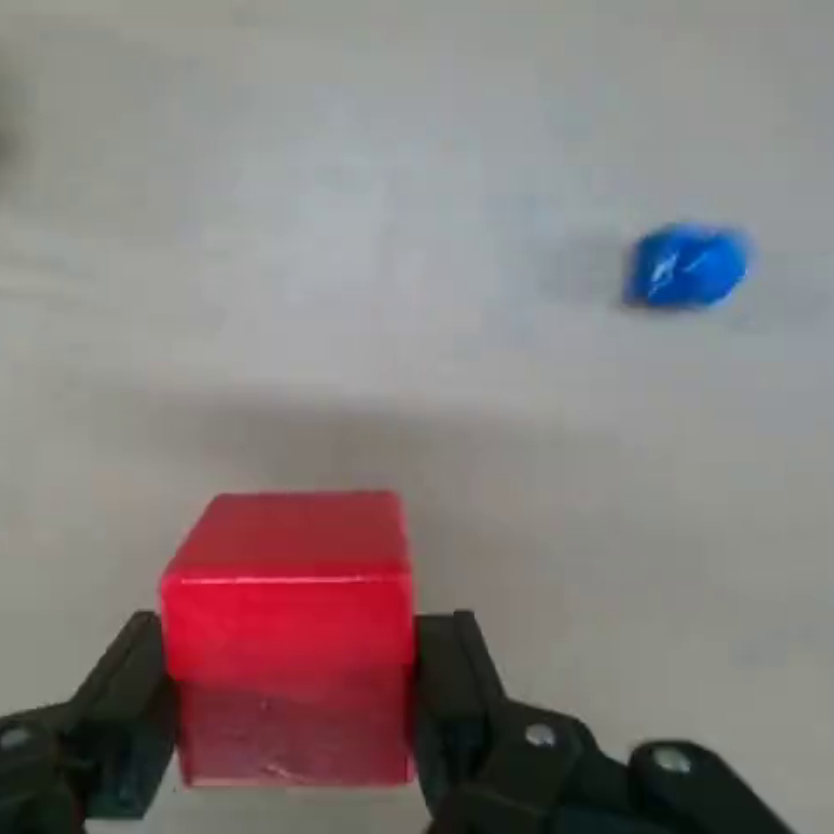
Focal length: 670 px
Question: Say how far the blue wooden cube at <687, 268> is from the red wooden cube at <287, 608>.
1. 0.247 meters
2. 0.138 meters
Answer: 1. 0.247 meters

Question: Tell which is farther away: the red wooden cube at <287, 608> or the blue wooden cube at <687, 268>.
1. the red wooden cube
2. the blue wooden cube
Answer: 2. the blue wooden cube

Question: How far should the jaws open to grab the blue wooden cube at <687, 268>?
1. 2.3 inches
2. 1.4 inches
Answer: 2. 1.4 inches

